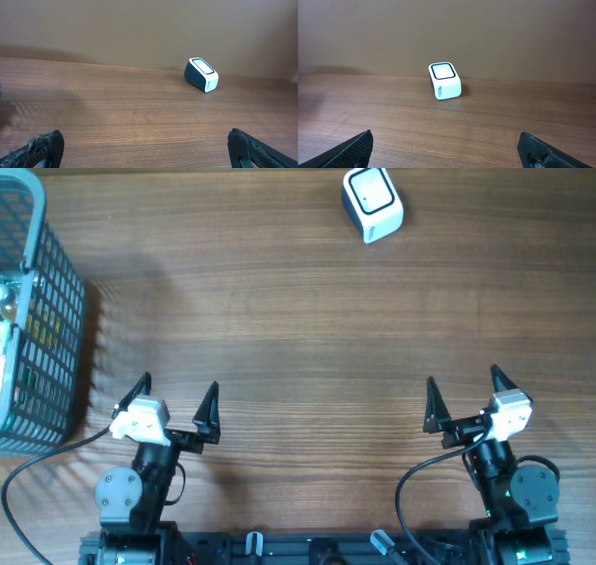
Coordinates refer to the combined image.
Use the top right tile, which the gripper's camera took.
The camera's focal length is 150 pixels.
Input: After going 30 centimetres forward, am I still short of the scanner at (444, 80)? Write 1 for yes and 0 for no.
Output: 1
